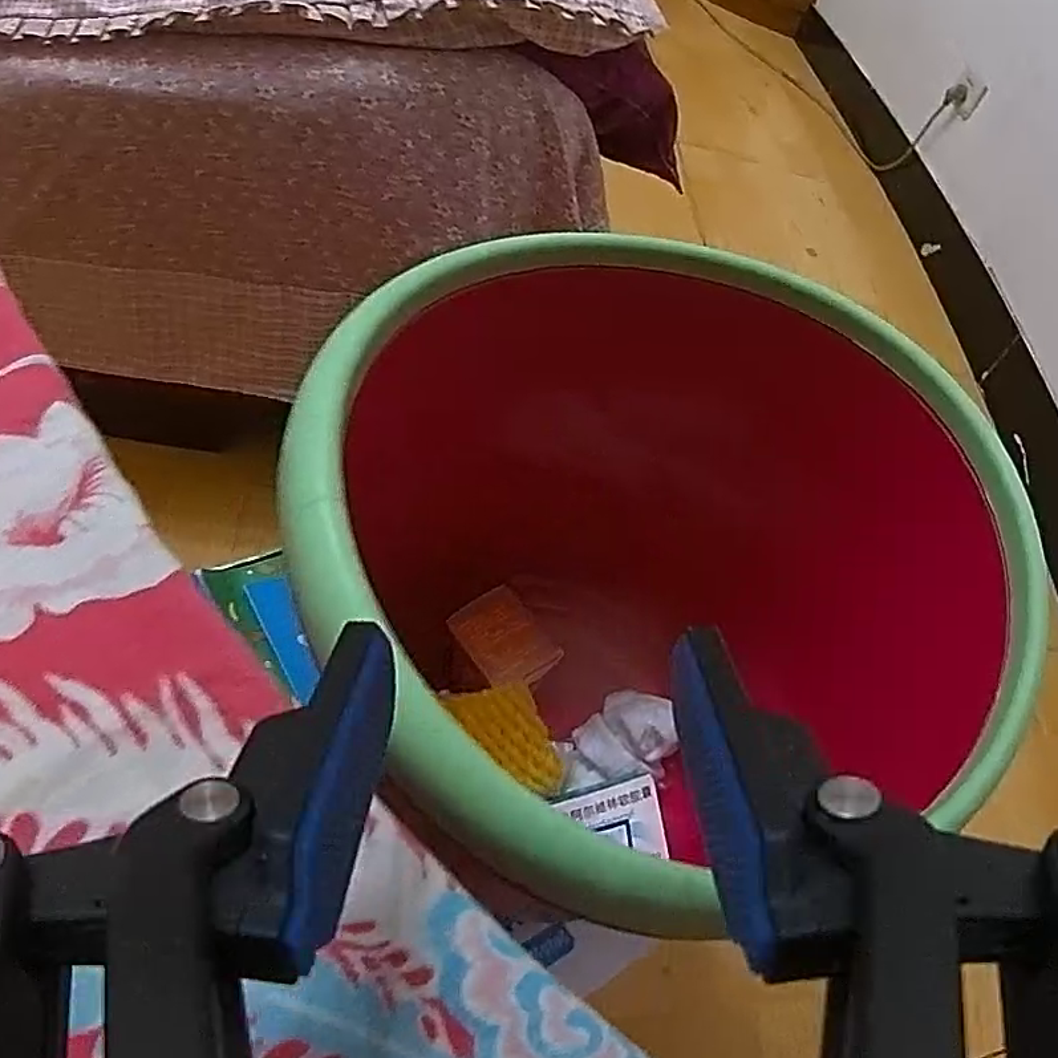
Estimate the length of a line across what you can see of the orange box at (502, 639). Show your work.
Real size ≈ 5.4 cm
Endpoints: (470, 601), (538, 681)
Apparent size = √((538 − 470)² + (681 − 601)²) = 105 px
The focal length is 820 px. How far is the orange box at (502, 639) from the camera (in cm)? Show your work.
Distance = focal length × real size / apparent size = 820 × 5.4 / 105 = 42.2 cm
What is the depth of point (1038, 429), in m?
1.097
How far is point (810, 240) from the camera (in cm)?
134.9
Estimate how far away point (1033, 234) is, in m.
1.142
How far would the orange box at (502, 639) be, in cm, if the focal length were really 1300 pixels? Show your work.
Distance = focal length × real size / apparent size = 1300 × 5.4 / 105 = 66.9 cm
